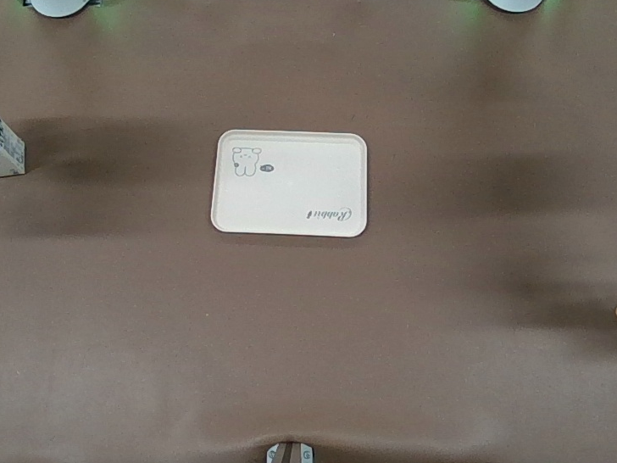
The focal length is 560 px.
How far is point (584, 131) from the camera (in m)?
1.165
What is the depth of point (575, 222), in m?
1.092
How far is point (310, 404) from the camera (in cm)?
98.5
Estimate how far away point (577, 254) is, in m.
1.066
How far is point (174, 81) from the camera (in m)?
1.223
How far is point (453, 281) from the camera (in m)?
1.055
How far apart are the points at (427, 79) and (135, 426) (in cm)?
89.8
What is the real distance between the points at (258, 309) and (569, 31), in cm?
91.3
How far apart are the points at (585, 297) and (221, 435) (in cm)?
70.9
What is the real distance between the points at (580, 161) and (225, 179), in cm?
72.2
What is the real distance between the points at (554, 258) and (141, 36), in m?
0.987
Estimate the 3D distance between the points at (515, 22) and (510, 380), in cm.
76.8
